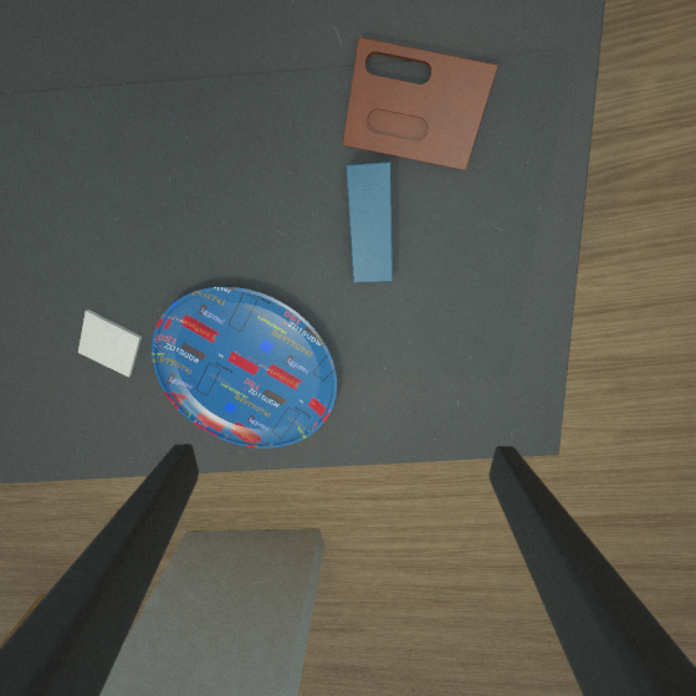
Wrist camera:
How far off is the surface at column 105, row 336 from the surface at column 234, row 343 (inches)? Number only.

7

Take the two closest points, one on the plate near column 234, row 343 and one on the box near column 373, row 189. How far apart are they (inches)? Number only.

3

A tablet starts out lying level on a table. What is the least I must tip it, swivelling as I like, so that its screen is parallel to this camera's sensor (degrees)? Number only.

29

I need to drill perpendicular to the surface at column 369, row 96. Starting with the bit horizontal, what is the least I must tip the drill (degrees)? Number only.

90

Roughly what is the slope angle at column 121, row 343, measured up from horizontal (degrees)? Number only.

0

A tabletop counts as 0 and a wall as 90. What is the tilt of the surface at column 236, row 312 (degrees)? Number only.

0

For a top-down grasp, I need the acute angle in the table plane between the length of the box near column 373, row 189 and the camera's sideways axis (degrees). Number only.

86

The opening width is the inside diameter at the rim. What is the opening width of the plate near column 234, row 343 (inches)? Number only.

9

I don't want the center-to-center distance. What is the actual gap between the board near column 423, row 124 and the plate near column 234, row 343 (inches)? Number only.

7

